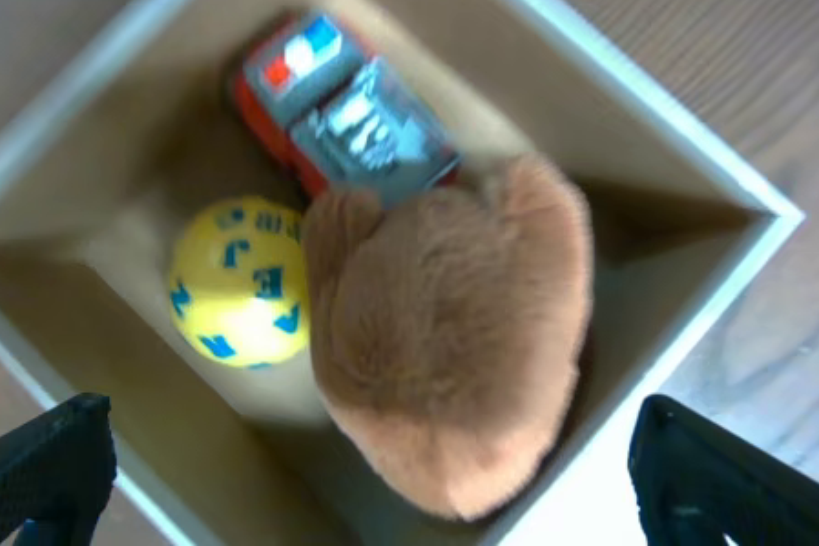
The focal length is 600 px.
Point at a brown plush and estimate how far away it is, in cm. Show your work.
Location: (451, 274)
Opposite edges: (310, 348), (582, 332)
Span in pixels = sqrt((582 - 310)^2 + (348 - 332)^2) = 272 px
Actual span: about 7.3 cm
Depth = focal length * actual span / span in pixels = 600 * 7.3 / 272 = 16.1 cm
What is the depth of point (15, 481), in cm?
7.1
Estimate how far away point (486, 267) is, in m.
0.15
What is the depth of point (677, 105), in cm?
27.5
